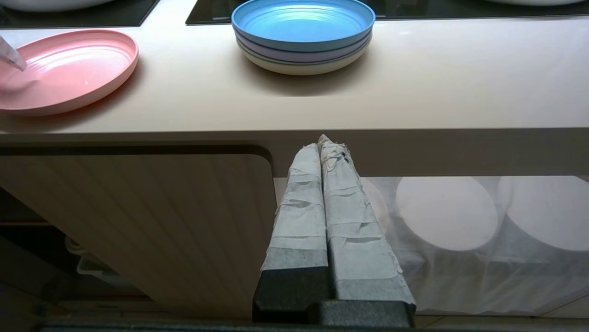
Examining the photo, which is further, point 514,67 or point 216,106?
point 514,67

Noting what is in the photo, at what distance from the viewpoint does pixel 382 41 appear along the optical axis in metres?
0.451

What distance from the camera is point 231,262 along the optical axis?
0.605m

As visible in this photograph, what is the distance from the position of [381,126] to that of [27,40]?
1.918 ft

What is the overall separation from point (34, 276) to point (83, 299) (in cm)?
17.2

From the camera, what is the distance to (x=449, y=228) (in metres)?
0.687

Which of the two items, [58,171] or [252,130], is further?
[58,171]

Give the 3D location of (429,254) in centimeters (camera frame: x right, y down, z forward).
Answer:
(29.9, 20.3, 66.7)

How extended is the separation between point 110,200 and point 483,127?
0.511 metres

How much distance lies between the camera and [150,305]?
97.3 centimetres

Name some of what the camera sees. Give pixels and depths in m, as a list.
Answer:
- sheer white cloth (460, 230): 0.686 m
- fluted beige cabinet door (138, 221): 0.489 m

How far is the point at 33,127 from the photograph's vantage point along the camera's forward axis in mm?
345

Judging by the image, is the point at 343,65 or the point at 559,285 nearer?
the point at 343,65

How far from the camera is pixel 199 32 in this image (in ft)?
1.589

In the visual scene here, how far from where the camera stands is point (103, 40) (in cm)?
44.9

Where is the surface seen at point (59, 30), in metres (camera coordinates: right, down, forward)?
(-0.410, -0.230, 0.504)

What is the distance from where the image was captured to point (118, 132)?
13.12 inches

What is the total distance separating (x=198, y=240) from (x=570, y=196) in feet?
2.891
